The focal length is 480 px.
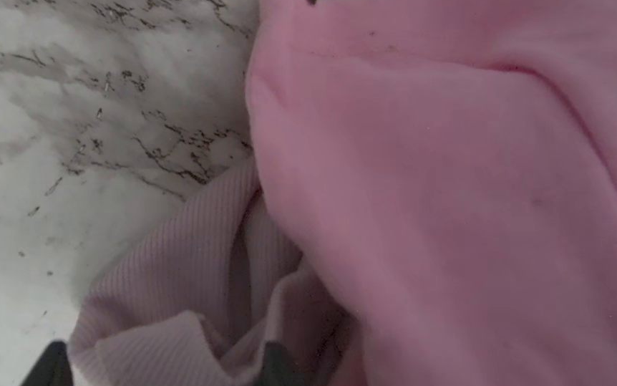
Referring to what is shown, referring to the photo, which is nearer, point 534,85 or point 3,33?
point 3,33

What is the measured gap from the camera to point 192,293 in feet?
0.453

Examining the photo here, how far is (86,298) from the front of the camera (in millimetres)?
131

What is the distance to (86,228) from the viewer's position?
0.434ft

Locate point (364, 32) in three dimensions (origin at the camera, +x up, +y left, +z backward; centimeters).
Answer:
(4.7, -1.7, -15.6)

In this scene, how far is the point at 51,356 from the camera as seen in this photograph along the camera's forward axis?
0.278ft

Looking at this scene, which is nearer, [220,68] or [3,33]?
[3,33]

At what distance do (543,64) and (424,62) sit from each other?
2.8cm

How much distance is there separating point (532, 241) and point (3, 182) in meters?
0.128

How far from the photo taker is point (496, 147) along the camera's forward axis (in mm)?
130

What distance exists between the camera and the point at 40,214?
0.124 metres

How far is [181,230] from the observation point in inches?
5.41

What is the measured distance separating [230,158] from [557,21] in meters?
0.096

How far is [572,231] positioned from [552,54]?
4.1 cm

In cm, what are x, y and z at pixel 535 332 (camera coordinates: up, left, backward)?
(-2.4, -4.2, -11.9)

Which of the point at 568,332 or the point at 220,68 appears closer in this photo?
the point at 568,332

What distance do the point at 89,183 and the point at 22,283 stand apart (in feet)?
0.102

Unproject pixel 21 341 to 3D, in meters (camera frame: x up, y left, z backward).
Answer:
(-0.040, 0.079, -0.126)

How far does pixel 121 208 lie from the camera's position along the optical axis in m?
0.137

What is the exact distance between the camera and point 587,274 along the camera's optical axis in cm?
12.1

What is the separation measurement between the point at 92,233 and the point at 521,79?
0.119 m
